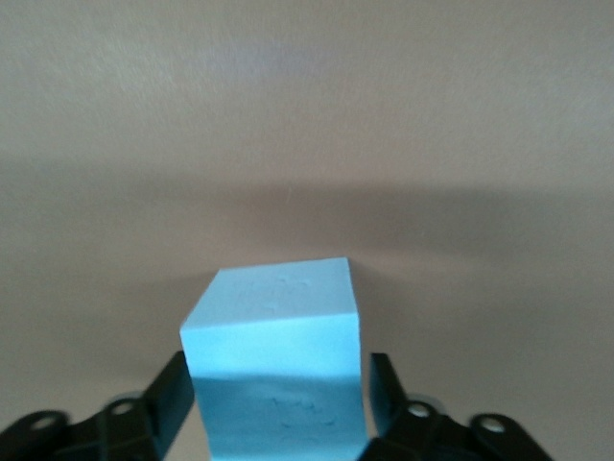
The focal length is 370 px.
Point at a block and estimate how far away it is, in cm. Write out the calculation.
Position in the image: (271, 331)
Endpoints: (190, 374), (360, 357)
Span in pixels = √((360 − 190)² + (374 − 357)²) = 171 px
Physical span ≈ 5.9 cm
Distance from the camera = focal length × physical span ÷ span in pixels = 370 × 5.9 ÷ 171 = 12.8 cm
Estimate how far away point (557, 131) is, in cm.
16.6
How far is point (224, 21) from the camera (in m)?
0.157
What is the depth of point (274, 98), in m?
0.164
